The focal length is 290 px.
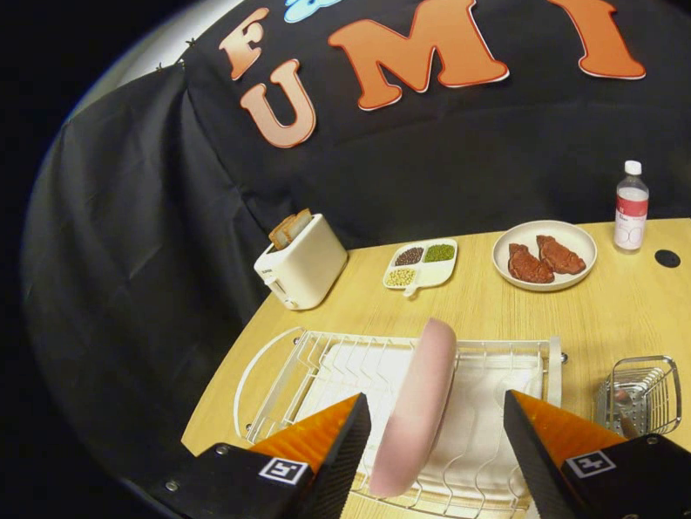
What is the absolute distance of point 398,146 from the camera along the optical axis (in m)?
0.635

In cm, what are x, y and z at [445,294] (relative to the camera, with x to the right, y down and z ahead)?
(17.5, 7.0, 47.6)

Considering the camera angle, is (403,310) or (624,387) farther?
(403,310)

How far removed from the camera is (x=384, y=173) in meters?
0.707

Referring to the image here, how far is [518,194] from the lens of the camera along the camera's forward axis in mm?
546

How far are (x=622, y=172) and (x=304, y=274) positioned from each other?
73.1 centimetres

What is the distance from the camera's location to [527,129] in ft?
1.436

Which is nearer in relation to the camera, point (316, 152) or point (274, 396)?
point (274, 396)

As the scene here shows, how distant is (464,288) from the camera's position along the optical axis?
465 millimetres

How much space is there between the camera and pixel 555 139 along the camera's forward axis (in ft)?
1.361

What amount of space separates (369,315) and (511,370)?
29.3 centimetres

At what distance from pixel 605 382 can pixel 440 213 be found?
23.67 inches

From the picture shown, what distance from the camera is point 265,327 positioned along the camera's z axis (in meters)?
0.681

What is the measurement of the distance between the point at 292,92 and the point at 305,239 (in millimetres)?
492

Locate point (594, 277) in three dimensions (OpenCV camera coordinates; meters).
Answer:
(0.387, 0.026, 0.324)

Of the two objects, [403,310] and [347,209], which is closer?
[403,310]

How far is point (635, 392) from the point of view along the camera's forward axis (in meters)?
0.145
